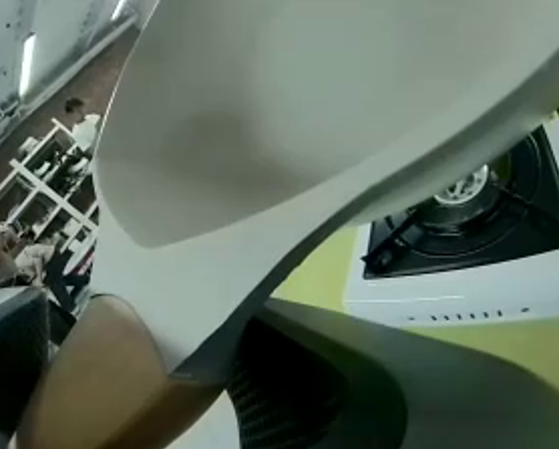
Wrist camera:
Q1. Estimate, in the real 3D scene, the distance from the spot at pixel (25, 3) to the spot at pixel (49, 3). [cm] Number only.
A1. 64.2

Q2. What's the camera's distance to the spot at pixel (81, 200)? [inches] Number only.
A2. 151.9

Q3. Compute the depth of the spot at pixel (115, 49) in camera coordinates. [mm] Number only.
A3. 4359

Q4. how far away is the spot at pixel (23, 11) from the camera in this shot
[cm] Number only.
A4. 190.5

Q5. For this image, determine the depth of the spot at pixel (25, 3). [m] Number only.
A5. 1.825

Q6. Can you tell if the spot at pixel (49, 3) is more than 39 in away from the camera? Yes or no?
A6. Yes.

